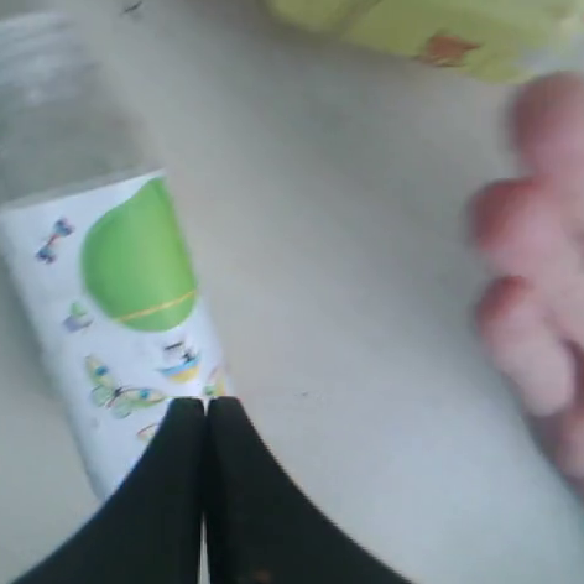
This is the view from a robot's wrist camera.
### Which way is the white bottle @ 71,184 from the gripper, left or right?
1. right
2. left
2.

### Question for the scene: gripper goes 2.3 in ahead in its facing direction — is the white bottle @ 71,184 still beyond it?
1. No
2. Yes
2.

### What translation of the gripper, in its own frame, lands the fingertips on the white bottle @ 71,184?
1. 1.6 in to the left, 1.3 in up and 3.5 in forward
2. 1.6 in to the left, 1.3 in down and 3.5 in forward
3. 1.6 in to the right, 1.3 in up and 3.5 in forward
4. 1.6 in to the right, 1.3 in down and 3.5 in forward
1.

